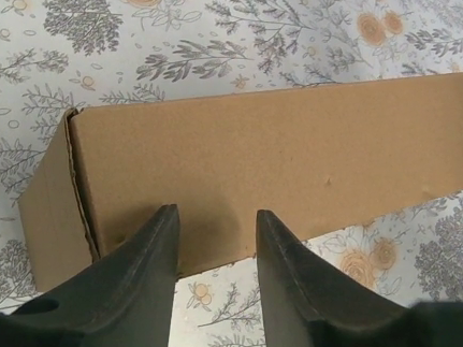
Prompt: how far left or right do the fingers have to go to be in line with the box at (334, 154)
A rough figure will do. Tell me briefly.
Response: That's 48 mm right.

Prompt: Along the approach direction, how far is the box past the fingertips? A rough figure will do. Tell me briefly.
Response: That'd be 43 mm.

